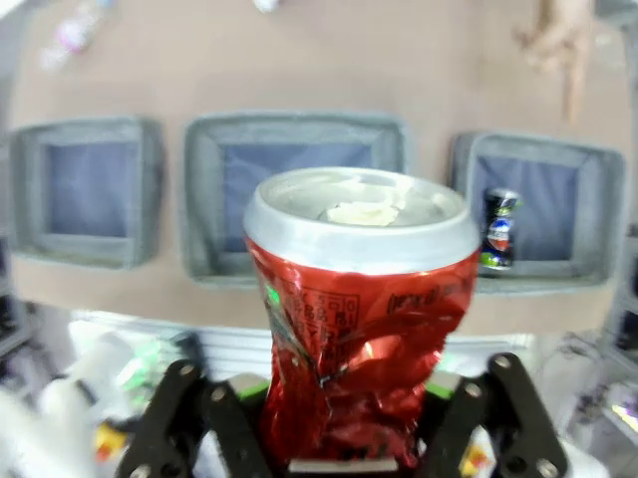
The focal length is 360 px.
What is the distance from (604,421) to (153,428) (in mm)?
2563

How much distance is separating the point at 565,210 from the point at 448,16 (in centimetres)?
36.4

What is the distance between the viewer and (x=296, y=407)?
94 millimetres

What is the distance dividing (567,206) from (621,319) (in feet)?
4.448

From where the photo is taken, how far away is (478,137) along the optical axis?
40.8cm

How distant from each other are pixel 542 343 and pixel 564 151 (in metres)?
1.474

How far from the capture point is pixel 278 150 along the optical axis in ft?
1.621

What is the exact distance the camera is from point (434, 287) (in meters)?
0.080

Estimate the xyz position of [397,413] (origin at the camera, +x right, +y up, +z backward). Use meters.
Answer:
(0.021, -0.048, -0.094)

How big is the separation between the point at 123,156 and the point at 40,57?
31.9 cm

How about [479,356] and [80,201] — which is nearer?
[80,201]

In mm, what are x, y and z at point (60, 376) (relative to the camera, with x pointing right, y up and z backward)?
(-497, -249, -517)

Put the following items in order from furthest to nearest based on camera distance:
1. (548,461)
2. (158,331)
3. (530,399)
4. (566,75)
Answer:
(158,331), (566,75), (530,399), (548,461)

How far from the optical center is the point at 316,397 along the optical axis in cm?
9.0

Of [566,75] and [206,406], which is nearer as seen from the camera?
[206,406]

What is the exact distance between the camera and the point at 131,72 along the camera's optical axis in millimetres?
476

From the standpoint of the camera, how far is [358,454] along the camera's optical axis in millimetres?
92

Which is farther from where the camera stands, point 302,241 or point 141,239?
point 141,239

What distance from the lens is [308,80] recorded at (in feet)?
1.577

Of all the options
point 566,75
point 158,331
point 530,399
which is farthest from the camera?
point 158,331

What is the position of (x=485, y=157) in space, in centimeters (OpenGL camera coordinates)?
(23.8, 12.8, -48.6)

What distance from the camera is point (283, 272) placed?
82mm

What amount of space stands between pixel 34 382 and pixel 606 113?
277.0cm
